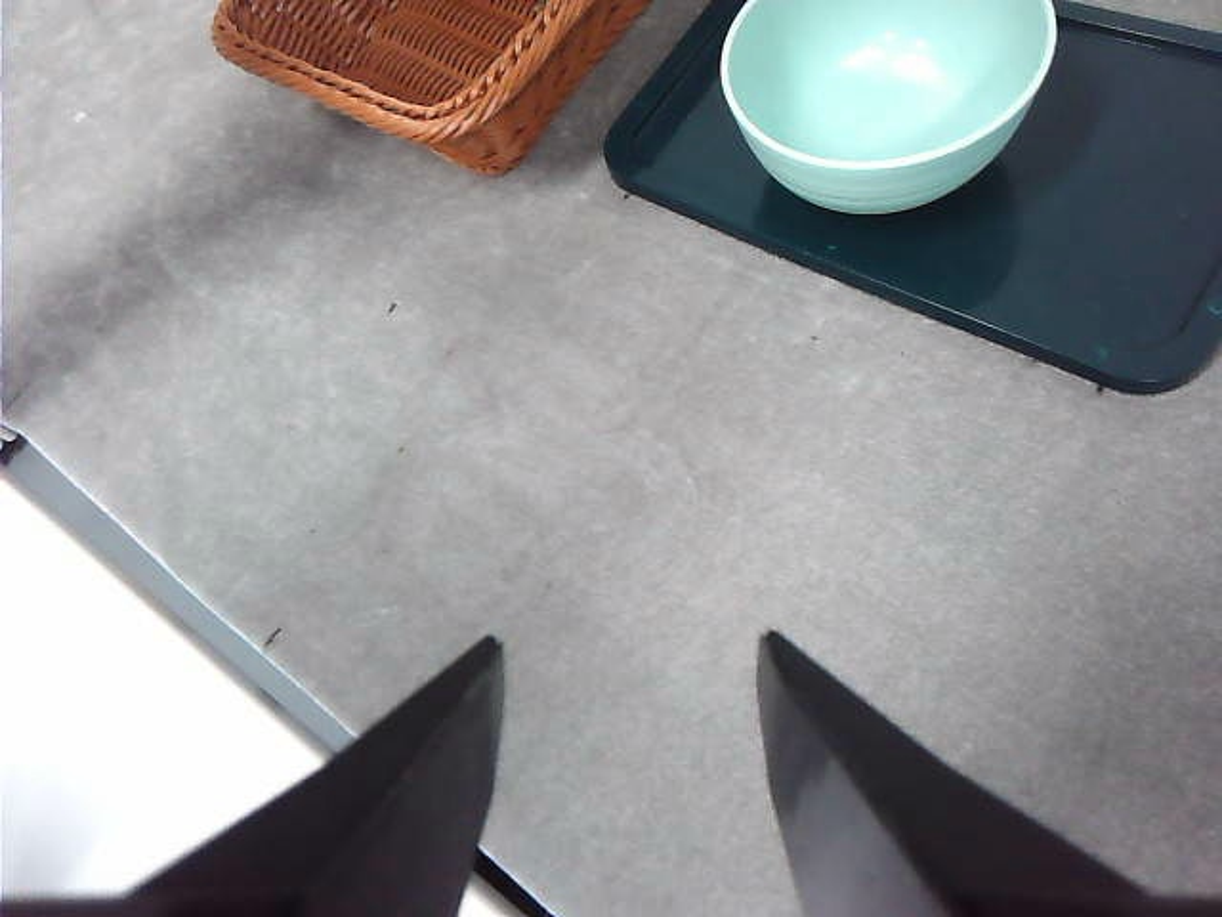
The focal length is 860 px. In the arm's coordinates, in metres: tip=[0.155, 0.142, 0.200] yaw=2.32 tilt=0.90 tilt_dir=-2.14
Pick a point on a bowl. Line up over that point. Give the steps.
Bowl: pixel (890, 94)
Spot straight below the gripper: (795, 808)
Gap right in the picture ≈ 0.068 m
Gap up in the picture ≈ 0.283 m
Picture right, in the arm's axes = (cos(yaw), sin(yaw)) = (cos(2.32), sin(2.32)) = (-0.681, 0.732)
Picture up, in the arm's axes = (-sin(yaw), cos(yaw)) = (-0.732, -0.681)
Move = gap right · picture right + gap up · picture up = 0.068 · (-0.681, 0.732) + 0.283 · (-0.732, -0.681) = (-0.253, -0.143) m
New position = tip + move = (0.155, 0.142) + (-0.253, -0.143) = (-0.098, -0.001) m
Distance to move = √((-0.253)² + (-0.143)²) = 0.291 m
Lined up before moving (within 0.02 m)? 0.291 ≥ 0.02, so no
